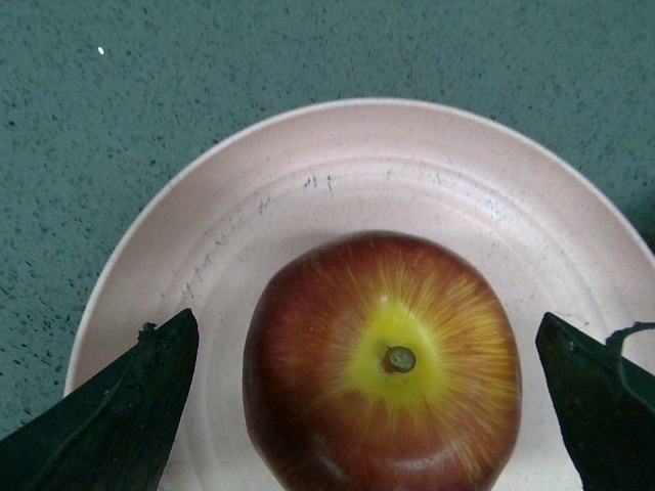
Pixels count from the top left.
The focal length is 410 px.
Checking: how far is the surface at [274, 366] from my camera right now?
9.5 centimetres

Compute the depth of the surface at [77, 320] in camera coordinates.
16.2 centimetres

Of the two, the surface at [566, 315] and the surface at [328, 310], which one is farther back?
The surface at [566, 315]

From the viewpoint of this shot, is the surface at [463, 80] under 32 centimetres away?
Yep

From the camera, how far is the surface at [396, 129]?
17.8 centimetres

